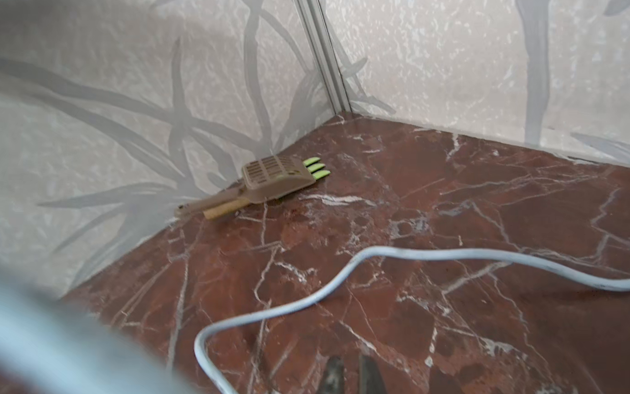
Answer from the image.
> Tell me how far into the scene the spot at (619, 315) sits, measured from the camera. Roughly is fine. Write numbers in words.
Seven inches.
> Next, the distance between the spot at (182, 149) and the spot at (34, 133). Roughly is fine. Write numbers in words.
Seven inches.
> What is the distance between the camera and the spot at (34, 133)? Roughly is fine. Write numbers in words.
Eighteen inches.
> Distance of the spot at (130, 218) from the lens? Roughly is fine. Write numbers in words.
Twenty-two inches.
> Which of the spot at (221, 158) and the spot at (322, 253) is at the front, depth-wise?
The spot at (322, 253).
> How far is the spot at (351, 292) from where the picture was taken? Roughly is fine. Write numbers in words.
Eleven inches.
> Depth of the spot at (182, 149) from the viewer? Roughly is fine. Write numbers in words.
Twenty-two inches.
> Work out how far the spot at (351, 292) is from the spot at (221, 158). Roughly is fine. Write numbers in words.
Sixteen inches.
